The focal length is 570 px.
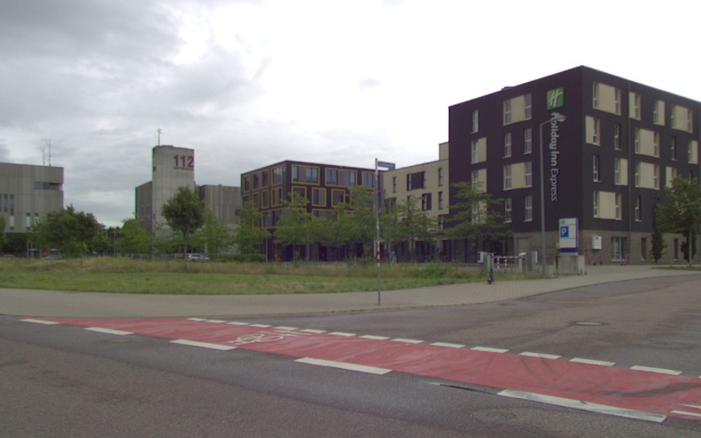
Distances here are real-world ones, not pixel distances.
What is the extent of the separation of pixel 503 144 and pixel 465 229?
11703mm

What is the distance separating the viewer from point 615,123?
50.3 metres

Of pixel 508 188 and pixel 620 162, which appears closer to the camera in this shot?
pixel 620 162

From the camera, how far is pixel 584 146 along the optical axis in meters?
47.5

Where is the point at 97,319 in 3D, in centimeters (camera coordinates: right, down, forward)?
(-591, 228, 1312)

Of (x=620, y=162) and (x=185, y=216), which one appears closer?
(x=185, y=216)

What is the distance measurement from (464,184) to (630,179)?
15355mm

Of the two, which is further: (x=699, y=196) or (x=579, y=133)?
(x=579, y=133)

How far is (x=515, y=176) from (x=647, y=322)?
4353 cm

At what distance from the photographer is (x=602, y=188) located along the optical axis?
48.7 meters

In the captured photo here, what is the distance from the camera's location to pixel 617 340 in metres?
8.50

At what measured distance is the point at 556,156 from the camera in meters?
49.2

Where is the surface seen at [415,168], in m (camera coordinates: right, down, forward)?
(8.94, -6.72, 79.38)

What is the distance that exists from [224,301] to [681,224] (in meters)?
31.5

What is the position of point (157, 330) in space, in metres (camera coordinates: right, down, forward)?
(-3.67, 2.07, 10.69)

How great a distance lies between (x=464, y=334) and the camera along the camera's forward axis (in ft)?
30.5

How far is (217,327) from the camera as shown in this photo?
1094cm

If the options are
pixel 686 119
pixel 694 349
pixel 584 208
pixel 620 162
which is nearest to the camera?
pixel 694 349

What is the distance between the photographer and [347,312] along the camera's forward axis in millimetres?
13322

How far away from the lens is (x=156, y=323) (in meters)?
11.8

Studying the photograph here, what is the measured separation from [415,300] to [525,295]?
4.16 metres

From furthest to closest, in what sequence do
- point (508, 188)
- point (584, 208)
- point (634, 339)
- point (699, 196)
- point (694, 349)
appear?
point (508, 188) → point (584, 208) → point (699, 196) → point (634, 339) → point (694, 349)

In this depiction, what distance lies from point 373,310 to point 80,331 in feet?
21.4
